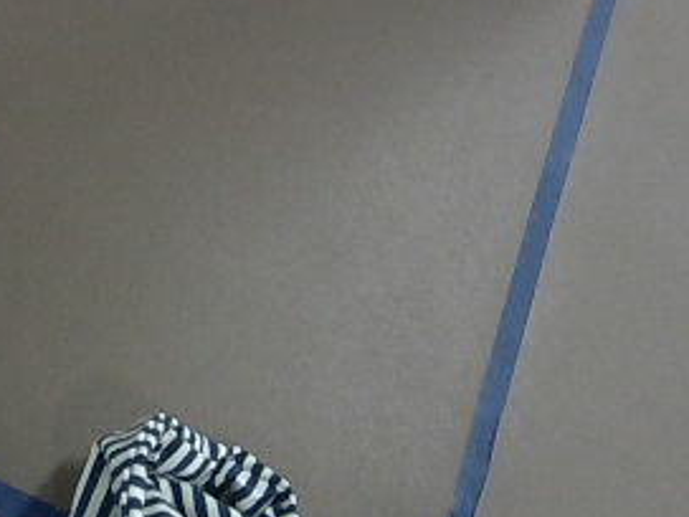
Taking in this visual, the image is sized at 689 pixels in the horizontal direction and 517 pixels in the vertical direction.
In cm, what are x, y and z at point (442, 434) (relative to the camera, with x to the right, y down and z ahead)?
(3.1, 5.7, 37.7)

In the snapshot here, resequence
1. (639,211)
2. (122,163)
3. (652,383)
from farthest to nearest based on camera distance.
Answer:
(639,211), (652,383), (122,163)

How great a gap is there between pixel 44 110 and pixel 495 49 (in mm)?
176

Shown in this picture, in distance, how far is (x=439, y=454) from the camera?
0.374m

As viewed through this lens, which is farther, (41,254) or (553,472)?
(553,472)

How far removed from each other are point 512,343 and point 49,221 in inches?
6.30

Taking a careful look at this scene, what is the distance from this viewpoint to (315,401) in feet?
1.184

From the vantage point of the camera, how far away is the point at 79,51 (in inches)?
14.70

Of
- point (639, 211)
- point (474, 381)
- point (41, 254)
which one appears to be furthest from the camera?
point (639, 211)

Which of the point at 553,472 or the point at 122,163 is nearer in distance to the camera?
the point at 122,163

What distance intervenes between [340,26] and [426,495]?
16.7 centimetres

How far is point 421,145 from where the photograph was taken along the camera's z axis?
0.417 metres

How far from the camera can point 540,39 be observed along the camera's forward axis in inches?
18.16

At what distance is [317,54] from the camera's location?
412 mm

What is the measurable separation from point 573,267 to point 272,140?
4.71 inches

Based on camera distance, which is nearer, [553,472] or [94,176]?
[94,176]

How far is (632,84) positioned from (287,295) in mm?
184

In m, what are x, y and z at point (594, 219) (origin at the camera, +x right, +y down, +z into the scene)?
(0.091, -0.014, 0.440)

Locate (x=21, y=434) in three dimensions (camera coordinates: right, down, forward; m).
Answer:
(-0.089, 0.049, 0.320)

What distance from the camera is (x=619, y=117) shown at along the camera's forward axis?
1.523 ft

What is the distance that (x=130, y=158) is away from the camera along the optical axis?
36.7 cm

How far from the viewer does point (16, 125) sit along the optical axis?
0.355 meters

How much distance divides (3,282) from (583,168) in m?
0.222
